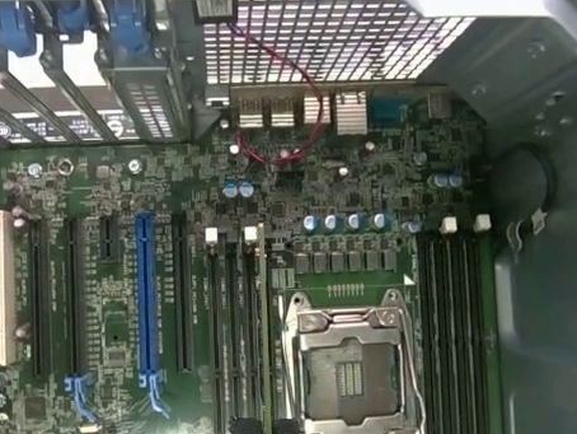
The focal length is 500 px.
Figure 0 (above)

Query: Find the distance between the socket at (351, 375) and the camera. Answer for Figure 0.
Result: Roughly 290 mm
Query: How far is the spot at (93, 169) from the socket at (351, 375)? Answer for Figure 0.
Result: Roughly 193 mm
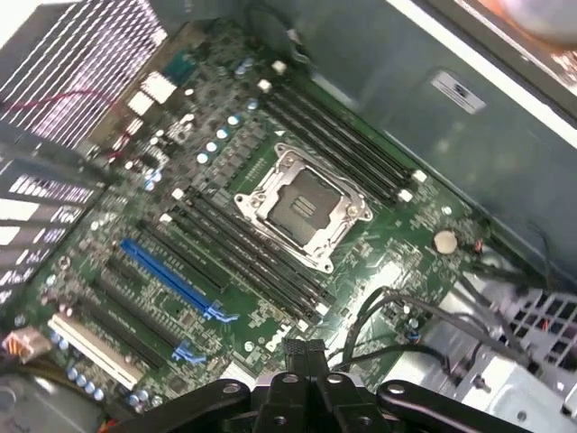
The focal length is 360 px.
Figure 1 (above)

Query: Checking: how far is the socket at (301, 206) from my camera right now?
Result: Roughly 302 mm
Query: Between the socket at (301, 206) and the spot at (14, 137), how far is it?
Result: Roughly 201 mm
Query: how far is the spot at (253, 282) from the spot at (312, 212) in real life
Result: Roughly 77 mm
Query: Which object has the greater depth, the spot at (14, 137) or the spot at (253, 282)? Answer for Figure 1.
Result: The spot at (253, 282)
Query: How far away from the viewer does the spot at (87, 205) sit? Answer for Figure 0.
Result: Roughly 284 mm
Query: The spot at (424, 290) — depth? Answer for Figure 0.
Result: Roughly 302 mm
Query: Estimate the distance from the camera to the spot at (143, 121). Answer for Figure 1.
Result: Roughly 291 mm
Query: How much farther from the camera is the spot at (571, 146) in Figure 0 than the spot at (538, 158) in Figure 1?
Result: 55 mm
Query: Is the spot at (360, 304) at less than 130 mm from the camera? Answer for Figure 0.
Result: No
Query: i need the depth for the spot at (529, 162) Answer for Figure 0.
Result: Roughly 274 mm
